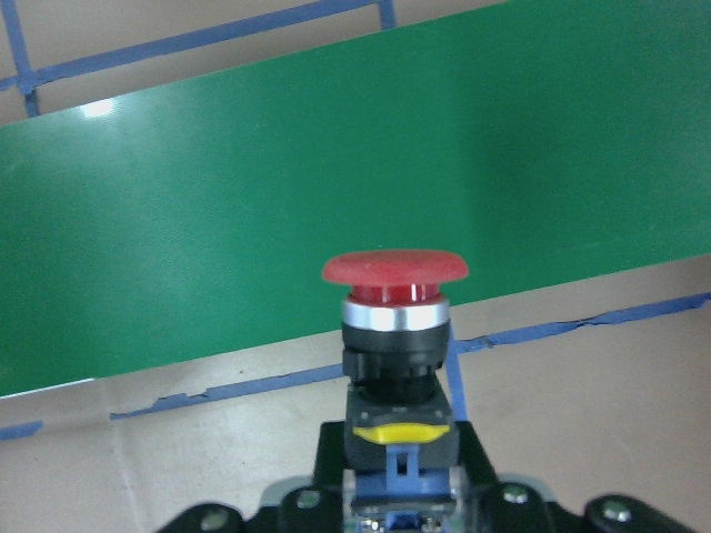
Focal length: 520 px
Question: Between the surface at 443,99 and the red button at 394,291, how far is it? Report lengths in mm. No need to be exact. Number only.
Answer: 165

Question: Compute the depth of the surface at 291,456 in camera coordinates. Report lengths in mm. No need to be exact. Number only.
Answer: 378

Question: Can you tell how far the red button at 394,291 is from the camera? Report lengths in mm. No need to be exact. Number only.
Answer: 140

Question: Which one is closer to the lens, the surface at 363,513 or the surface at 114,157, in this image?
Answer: surface at 363,513

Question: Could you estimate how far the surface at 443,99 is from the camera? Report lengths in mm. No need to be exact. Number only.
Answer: 271

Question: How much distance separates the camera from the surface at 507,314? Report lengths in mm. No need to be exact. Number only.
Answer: 356

